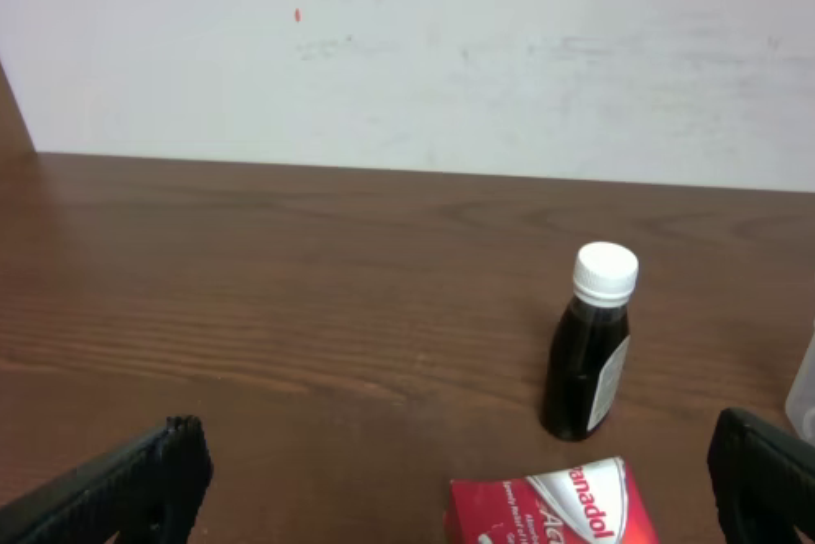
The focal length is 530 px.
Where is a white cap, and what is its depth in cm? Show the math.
Location: (608, 263)
Opposite edges: (598, 306), (611, 244)
Span in the image = √((611 − 598)² + (306 − 244)²) = 63 px
Actual span ≈ 3.2 cm
Distance = focal length × actual span ÷ span in the image = 530 × 3.2 ÷ 63 = 26.9 cm
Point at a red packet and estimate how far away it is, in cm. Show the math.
Location: (570, 505)
Opposite edges: (451, 500), (641, 500)
Span in the image = 641 − 451 = 190 px
Actual span ≈ 8.4 cm
Distance = focal length × actual span ÷ span in the image = 530 × 8.4 ÷ 190 = 23.4 cm
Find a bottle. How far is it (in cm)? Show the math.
Location: (590, 345)
Opposite edges: (556, 332), (625, 351)
Span in the image = √((625 − 556)² + (351 − 332)²) = 72 px
Actual span ≈ 3.7 cm
Distance = focal length × actual span ÷ span in the image = 530 × 3.7 ÷ 72 = 27.2 cm
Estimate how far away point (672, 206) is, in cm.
55.5
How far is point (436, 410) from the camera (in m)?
0.319
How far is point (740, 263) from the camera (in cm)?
46.4
